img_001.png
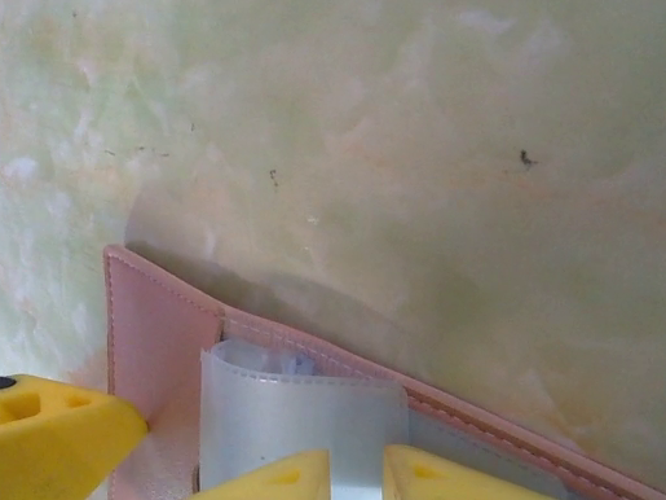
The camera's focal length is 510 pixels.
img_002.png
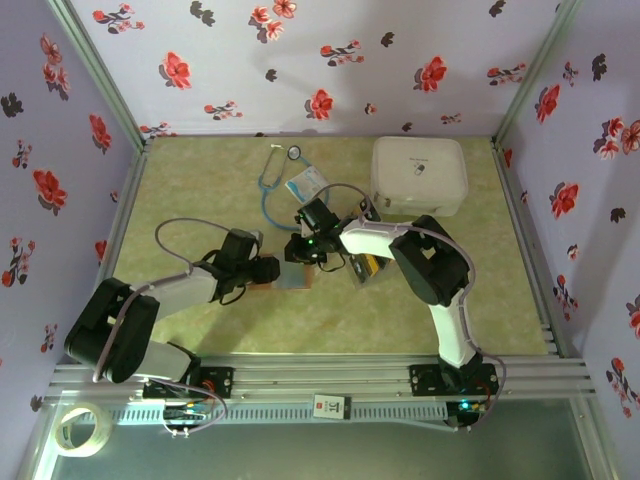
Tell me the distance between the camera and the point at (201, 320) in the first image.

12.7 centimetres.

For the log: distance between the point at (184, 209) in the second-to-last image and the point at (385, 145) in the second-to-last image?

6.3 centimetres.

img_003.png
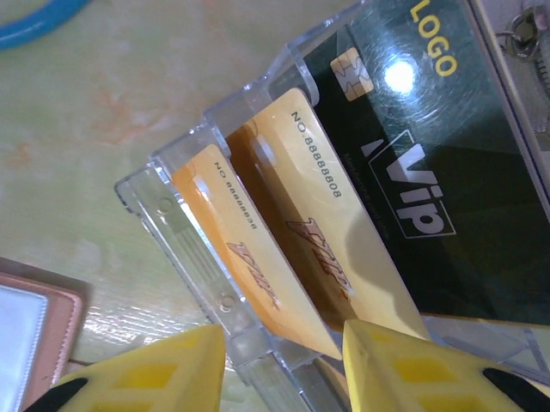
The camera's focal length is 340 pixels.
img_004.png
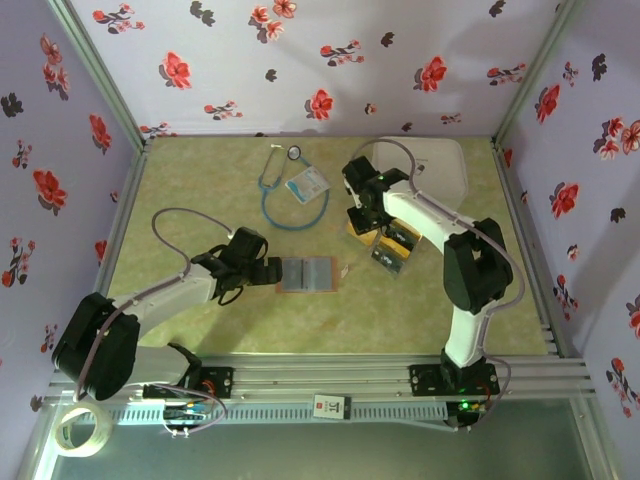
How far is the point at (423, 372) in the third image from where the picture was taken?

7.1 centimetres.

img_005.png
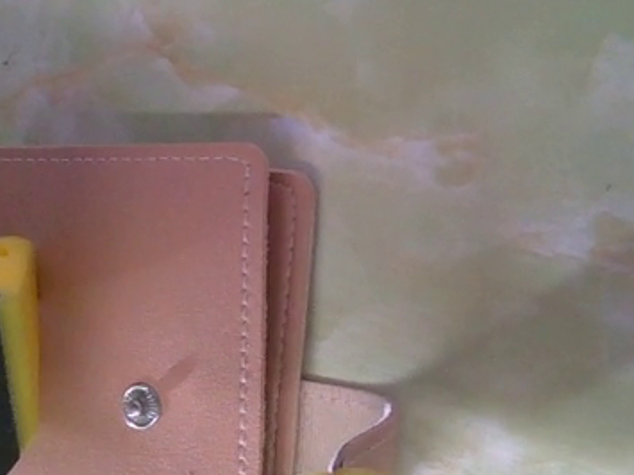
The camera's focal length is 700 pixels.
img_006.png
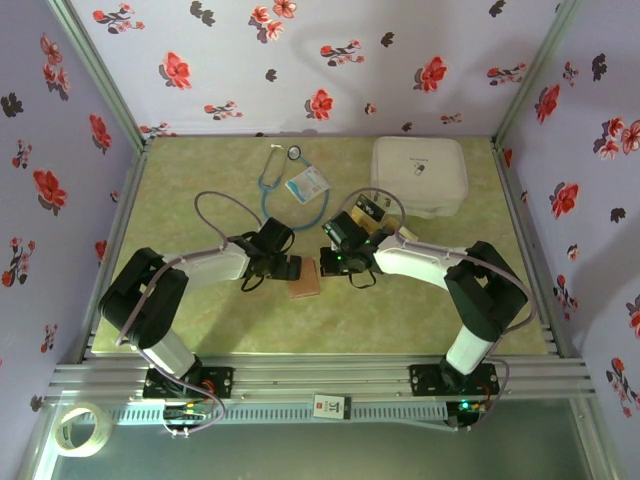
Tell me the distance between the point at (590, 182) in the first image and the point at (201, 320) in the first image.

9.4 centimetres.

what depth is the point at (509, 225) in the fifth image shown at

12.2 centimetres.

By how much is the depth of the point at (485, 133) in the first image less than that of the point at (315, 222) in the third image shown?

2.4 centimetres.

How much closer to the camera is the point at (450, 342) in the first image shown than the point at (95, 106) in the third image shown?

7.5 centimetres.

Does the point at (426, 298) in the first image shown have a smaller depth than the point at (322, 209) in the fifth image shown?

Yes.

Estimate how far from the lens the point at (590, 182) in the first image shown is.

6.9 centimetres.

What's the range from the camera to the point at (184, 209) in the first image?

12.9 centimetres.

